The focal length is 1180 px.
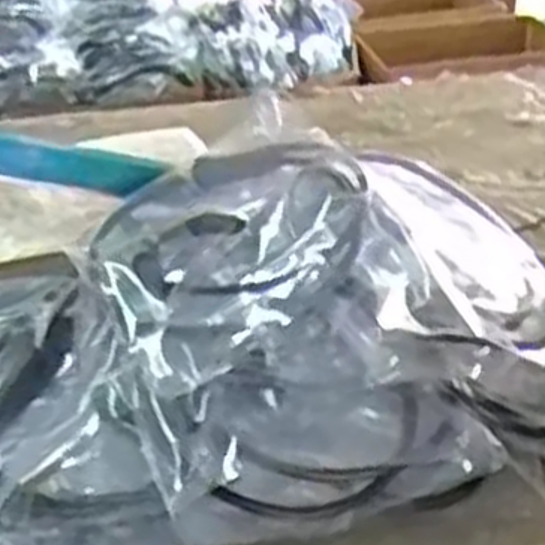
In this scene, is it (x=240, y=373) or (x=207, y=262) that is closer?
(x=240, y=373)

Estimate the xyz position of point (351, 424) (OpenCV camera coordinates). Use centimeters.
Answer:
(5.9, 11.4, 87.7)

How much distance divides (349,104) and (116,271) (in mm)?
733

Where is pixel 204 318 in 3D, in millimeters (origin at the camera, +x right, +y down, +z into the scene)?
(-50, 34, 884)

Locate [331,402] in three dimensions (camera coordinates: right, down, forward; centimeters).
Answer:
(4.4, 9.6, 87.3)

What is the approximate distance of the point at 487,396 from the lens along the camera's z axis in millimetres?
899

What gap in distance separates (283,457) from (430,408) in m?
0.123

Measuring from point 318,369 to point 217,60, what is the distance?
1.685m

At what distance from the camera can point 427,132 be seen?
1.531 metres

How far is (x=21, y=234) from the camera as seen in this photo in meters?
1.178

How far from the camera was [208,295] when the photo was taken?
895 mm

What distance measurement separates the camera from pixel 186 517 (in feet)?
2.710

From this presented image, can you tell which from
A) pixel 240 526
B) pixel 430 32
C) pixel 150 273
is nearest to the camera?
pixel 240 526

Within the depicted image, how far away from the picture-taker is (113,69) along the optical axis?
2.355 metres

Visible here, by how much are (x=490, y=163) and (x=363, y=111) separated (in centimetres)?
21.1

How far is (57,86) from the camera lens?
2.357 m

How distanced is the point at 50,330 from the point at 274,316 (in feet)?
0.693

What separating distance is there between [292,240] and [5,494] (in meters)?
0.288

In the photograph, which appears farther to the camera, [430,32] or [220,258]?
[430,32]

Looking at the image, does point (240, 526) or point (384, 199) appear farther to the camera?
point (384, 199)

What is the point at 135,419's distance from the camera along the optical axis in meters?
0.873

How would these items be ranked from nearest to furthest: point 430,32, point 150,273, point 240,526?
1. point 240,526
2. point 150,273
3. point 430,32

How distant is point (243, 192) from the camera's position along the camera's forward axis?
1.004 metres
